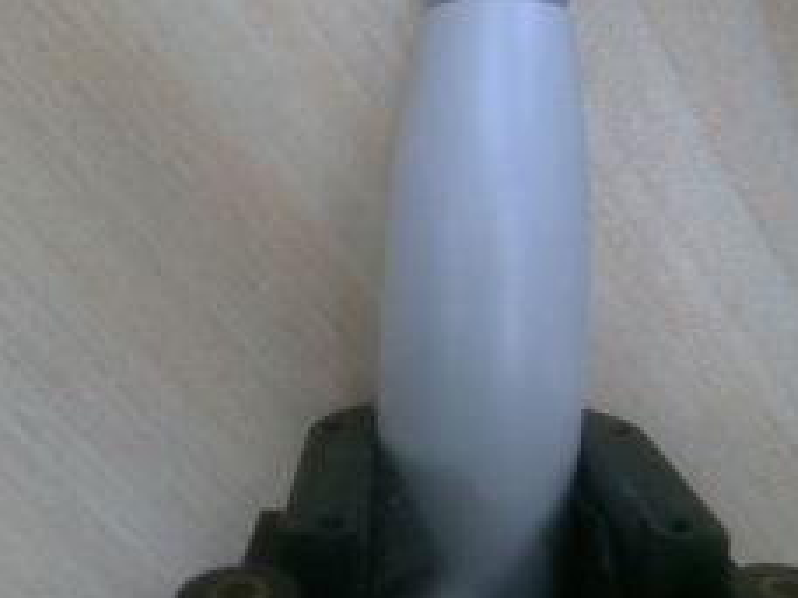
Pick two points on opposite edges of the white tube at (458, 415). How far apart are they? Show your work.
Actual span ≈ 2.3 cm
Opposite edges: (378, 412), (577, 420)
Apparent span = √((577 - 378)² + (420 - 412)²) = 199 px
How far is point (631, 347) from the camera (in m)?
0.114
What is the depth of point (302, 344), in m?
0.111
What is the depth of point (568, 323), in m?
0.083
